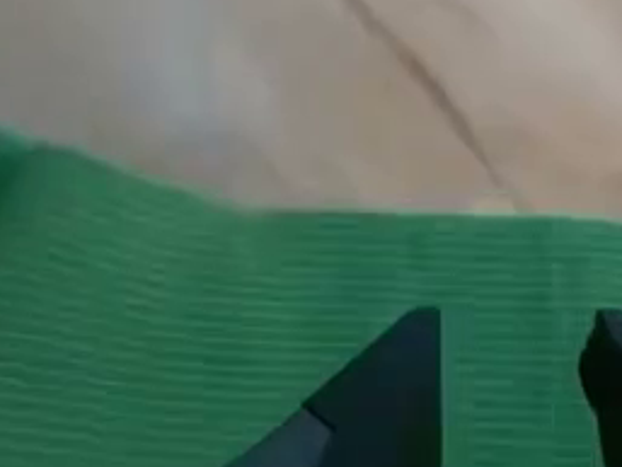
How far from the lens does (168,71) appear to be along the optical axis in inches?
7.94

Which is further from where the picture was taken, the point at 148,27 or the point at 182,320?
the point at 148,27

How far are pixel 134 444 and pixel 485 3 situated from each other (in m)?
0.13

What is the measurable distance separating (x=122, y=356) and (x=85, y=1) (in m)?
0.10

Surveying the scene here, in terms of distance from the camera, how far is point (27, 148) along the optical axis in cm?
18.8

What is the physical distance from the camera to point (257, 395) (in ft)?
0.51

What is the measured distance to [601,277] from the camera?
0.15 metres

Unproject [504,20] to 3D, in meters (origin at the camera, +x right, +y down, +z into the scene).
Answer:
(0.048, -0.053, 0.188)

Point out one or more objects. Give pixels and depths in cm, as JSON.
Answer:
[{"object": "flat strip", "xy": [509, 289], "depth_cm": 15.6}]

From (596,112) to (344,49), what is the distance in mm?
63

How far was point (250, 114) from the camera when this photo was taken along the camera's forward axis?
0.19 m

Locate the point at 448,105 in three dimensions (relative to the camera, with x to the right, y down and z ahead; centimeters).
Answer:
(3.3, -3.0, 18.1)

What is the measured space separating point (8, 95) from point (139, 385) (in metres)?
0.09

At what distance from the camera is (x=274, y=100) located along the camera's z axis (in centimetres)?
19.2

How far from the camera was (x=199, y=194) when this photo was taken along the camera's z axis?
180mm

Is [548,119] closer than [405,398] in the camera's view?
No

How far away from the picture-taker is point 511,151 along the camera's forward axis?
172mm
